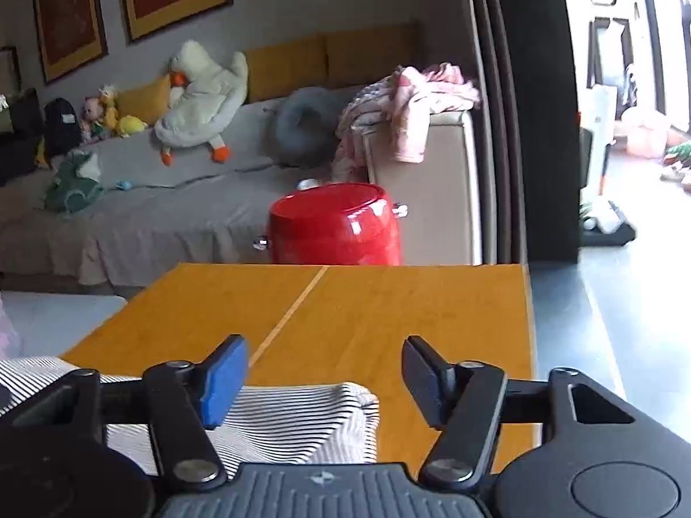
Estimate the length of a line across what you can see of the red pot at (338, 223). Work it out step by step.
True span ≈ 23.7 cm
Edge pixels: (268, 224), (397, 224)
Apparent span = 397 − 268 = 129 px
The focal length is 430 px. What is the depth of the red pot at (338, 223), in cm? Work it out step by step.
Depth = focal length × true span / apparent span = 430 × 23.7 / 129 = 79.0 cm
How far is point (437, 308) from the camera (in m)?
0.45
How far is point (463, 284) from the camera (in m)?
0.49
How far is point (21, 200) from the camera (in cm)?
202.2
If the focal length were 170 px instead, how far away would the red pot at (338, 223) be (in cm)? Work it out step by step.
Depth = focal length × true span / apparent span = 170 × 23.7 / 129 = 31.2 cm
